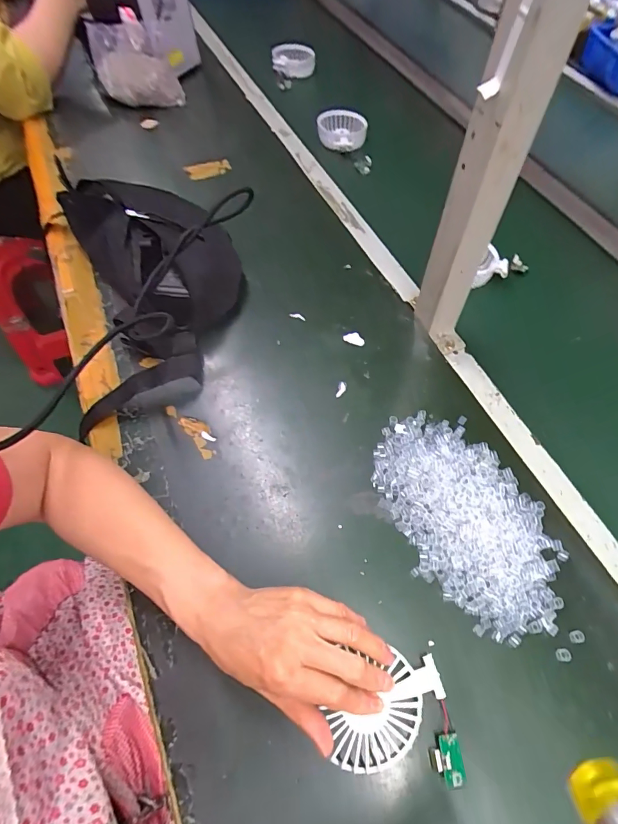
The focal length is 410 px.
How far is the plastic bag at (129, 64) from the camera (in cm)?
74.5
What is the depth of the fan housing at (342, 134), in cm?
76.8
